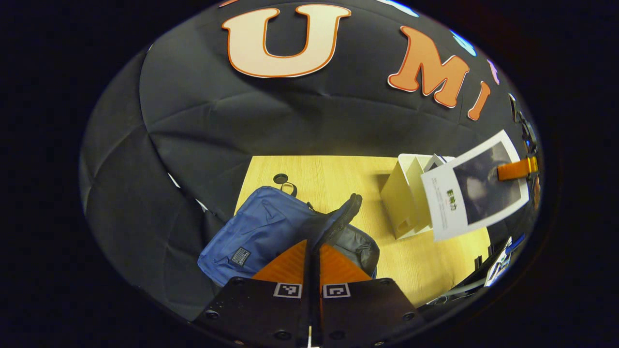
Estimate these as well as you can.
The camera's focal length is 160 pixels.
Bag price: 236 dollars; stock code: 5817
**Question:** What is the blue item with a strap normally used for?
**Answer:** Carrying belongings

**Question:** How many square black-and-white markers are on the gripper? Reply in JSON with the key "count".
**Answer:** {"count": 2}

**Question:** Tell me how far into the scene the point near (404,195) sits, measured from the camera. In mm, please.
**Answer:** ~401 mm.

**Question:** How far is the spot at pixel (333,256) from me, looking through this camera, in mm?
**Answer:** ~106 mm.

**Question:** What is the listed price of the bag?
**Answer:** The bag is listed at 236 dollars.

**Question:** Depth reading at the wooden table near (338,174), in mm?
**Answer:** ~611 mm.

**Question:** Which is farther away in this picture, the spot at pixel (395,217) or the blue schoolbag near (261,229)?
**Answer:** The spot at pixel (395,217).

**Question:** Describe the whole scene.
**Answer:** A gripper with orange fingers reaches towards a light wooden surface where a blue and black bag lies. A cream-coloured holder stands to the right, near a sheet with a dark picture on it. Behind them is a black cloth backdrop with large letters along the top.

